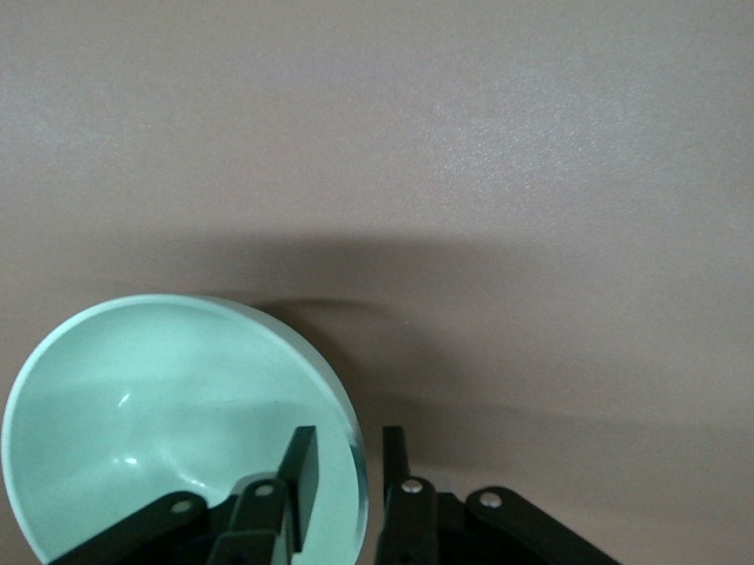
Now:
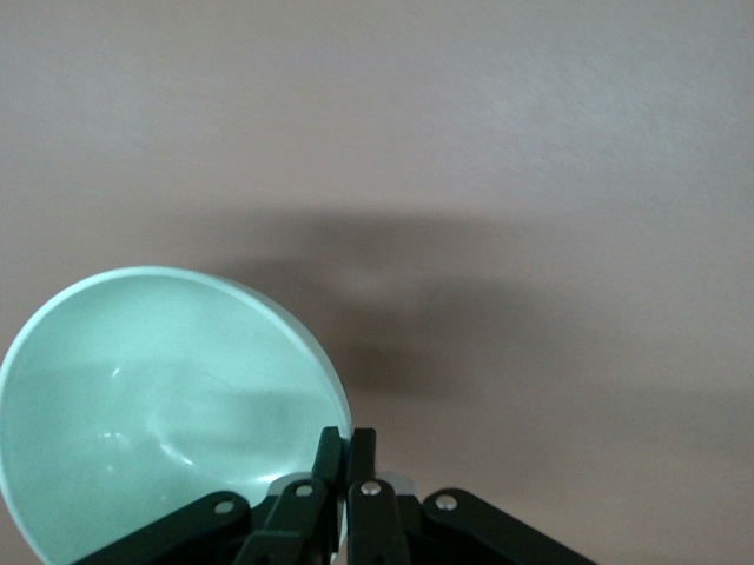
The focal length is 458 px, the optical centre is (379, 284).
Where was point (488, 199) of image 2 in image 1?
[393, 182]
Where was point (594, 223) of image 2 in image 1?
[528, 211]
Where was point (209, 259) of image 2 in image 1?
[39, 265]
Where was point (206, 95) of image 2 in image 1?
[27, 48]
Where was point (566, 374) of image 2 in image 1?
[501, 411]
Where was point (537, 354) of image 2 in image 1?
[464, 385]
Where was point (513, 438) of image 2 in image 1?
hidden
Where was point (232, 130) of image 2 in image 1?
[64, 94]
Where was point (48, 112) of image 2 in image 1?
out of view
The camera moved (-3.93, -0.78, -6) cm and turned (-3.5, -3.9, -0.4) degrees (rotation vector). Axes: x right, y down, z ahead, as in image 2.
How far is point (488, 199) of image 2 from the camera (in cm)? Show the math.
Same point in image 1: (393, 182)
Lens distortion: small
Corrected for the turn = (393, 182) rotated by (3.5, 3.9, 0.4) degrees = (426, 152)
Disparity in x = 426 - 488 = -62 px
Pixels from centre = 426 - 379 = 47 px
Depth = (focal length × move right - pixels from centre × move ahead) / disparity = (458 × (-3.93) - 47 × (-6)) / (-62) = (-1799.94 - (-282)) / (-62) = -1517.94 / (-62) = 24.5 cm
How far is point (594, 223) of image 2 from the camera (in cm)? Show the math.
Same point in image 1: (528, 211)
Lens distortion: small
Corrected for the turn = (528, 211) rotated by (3.5, 3.9, 0.4) degrees = (566, 181)
Disparity in y = 181 - 223 = -42 px
Pixels from centre = 181 - 284 = -103 px
Depth = (focal length × move down - pixels from centre × move ahead) / disparity = (458 × (-0.78) - (-103) × (-6)) / (-42) = (-357.24 - 618) / (-42) = -975.24 / (-42) = 23.2 cm
